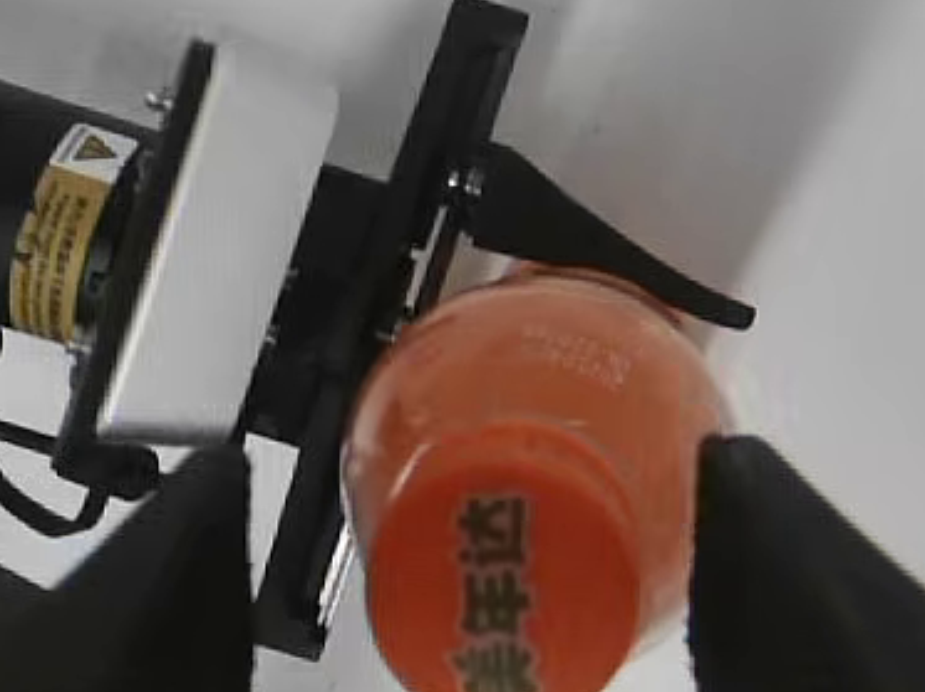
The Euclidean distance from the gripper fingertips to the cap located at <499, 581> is 0.5 cm.
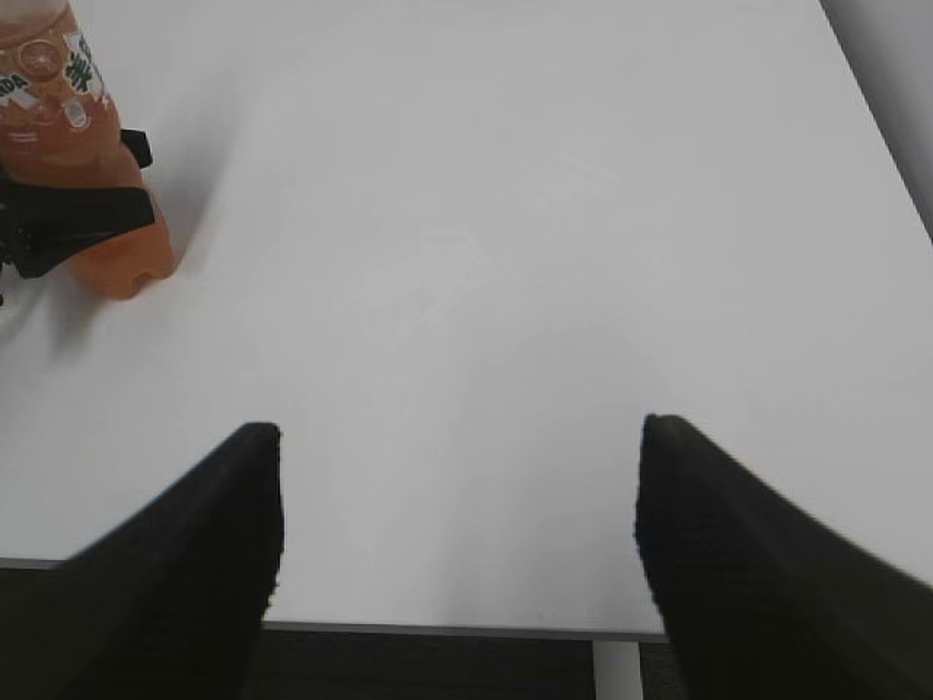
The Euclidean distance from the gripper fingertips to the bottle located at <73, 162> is 32.3 cm.
